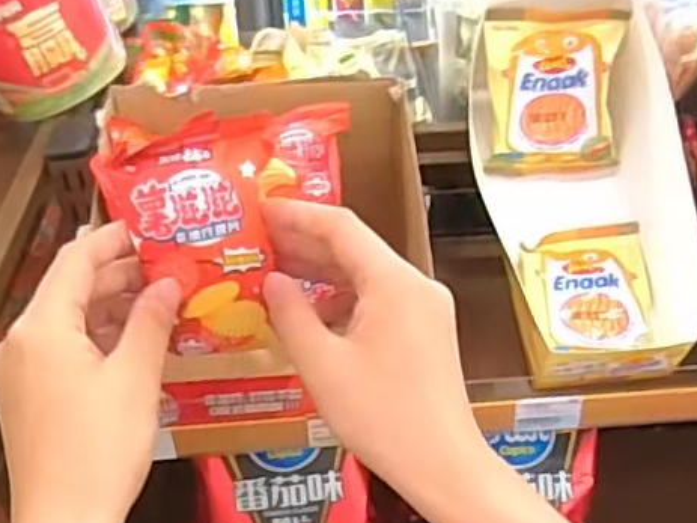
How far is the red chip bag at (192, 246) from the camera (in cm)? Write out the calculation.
Endpoints: (206, 114), (206, 351)
True span: about 11.1 cm
Apparent span = 351 - 114 = 237 px
Focal length: about 860 px
Distance = focal length * true span / apparent span = 860 * 11.1 / 237 = 40.3 cm
